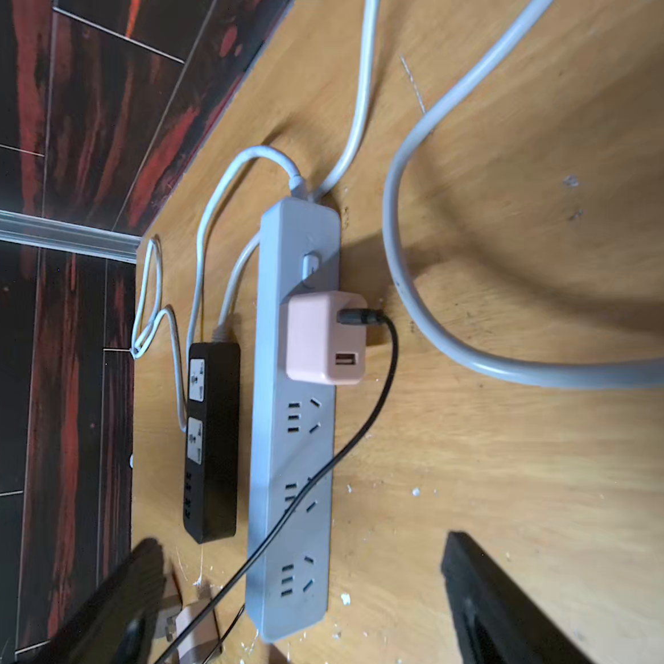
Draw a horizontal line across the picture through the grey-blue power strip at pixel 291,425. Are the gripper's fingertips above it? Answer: no
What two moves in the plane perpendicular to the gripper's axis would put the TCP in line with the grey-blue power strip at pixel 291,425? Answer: left 0.003 meters; down 0.043 meters
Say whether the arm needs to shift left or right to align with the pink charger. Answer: right
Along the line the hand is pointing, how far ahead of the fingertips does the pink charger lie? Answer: 0.092 meters
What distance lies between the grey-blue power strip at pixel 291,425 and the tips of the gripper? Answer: 0.110 meters
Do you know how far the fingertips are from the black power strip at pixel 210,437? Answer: 0.235 meters
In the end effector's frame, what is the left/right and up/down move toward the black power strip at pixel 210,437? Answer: left 0.072 meters; down 0.123 meters
